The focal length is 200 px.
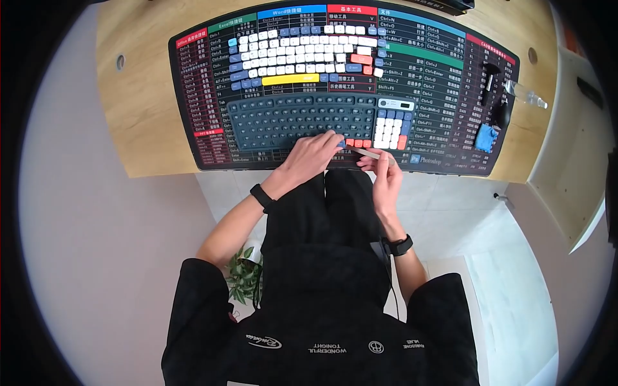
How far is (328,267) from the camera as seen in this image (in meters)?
0.41

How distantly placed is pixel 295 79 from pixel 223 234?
33.2 cm

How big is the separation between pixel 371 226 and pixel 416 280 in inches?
8.19

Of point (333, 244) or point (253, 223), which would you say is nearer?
point (253, 223)

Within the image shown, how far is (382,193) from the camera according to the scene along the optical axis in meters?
0.37

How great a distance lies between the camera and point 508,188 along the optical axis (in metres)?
1.15

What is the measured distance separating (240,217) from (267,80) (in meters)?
0.28

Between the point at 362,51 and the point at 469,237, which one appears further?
the point at 469,237

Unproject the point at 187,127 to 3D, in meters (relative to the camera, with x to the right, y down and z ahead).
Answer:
(-0.347, -0.186, 0.406)

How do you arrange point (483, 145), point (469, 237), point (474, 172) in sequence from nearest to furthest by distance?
1. point (483, 145)
2. point (474, 172)
3. point (469, 237)

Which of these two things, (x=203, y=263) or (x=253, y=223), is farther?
(x=253, y=223)

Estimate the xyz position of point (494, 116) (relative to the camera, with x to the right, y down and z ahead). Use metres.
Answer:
(0.453, -0.215, 0.328)

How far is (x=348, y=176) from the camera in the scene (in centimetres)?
69.8

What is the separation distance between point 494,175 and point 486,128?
0.18 m

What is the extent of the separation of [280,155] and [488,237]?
230.2cm

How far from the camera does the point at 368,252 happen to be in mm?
485

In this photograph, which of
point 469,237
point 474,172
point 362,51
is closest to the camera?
point 362,51

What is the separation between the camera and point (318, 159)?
0.37 metres

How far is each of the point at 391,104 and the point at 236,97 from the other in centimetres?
32.6

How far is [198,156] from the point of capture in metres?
0.47

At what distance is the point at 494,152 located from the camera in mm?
392

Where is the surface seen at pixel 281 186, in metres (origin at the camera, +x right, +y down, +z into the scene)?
(-0.078, -0.024, 0.388)

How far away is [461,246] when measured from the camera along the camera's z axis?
1.81m
